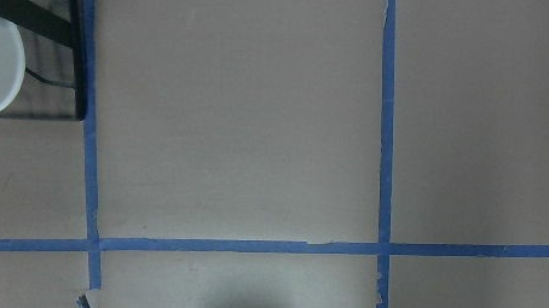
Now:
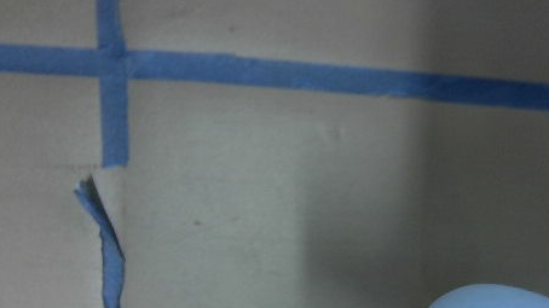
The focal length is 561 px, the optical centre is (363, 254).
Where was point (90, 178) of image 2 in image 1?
[83, 295]
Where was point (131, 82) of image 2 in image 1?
[102, 252]
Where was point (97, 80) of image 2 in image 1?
[86, 252]
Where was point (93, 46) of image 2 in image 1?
[85, 238]
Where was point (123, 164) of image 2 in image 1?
[99, 288]
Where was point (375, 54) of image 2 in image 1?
[209, 233]
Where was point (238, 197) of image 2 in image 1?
[151, 300]
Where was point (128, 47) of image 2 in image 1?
[100, 237]
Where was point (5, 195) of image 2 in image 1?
[46, 304]
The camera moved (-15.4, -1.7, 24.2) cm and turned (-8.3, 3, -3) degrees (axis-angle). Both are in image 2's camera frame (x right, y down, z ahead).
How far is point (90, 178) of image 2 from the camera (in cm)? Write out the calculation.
Same point in image 1: (83, 295)
Lens distortion: small
Corrected for the turn = (83, 295) rotated by (8.3, -3, 3) degrees = (45, 198)
Disparity in x = 45 - 90 = -45 px
Pixels from centre = 45 - 363 = -318 px
Depth = (focal length * move right - pixels from centre * move ahead) / disparity = (561 * (-15.4) - (-318) * 24.2) / (-45) = (-8639.4 - (-7695.6)) / (-45) = -943.8 / (-45) = 21.0 cm
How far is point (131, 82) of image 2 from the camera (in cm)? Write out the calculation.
Same point in image 1: (102, 252)
Lens distortion: small
Corrected for the turn = (102, 252) rotated by (8.3, -3, 3) degrees = (64, 154)
Disparity in y = 154 - 82 = 72 px
Pixels from centre = 154 - 254 = -100 px
Depth = (focal length * move down - pixels from centre * move ahead) / disparity = (561 * (-1.7) - (-100) * 24.2) / 72 = (-953.7 - (-2420)) / 72 = 1466.3 / 72 = 20.4 cm
